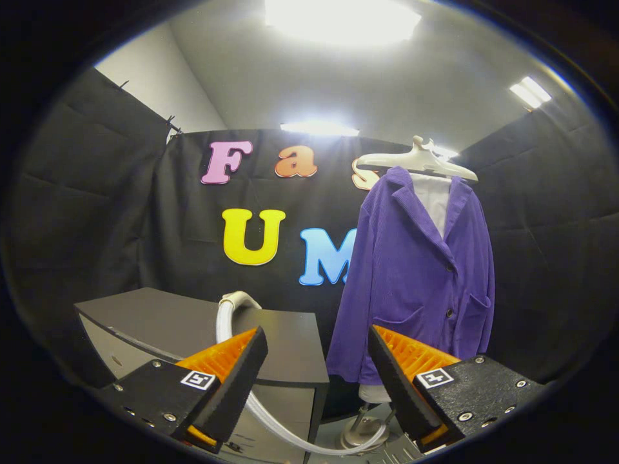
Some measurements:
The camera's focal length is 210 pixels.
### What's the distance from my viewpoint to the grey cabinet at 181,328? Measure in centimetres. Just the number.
29.0

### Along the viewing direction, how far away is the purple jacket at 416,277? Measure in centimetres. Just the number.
39.9

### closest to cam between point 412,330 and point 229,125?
point 412,330

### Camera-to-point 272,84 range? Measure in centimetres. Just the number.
176.0

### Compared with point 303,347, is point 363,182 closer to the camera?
No

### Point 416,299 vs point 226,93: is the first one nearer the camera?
Yes

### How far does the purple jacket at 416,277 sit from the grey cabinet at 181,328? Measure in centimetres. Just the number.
48.1

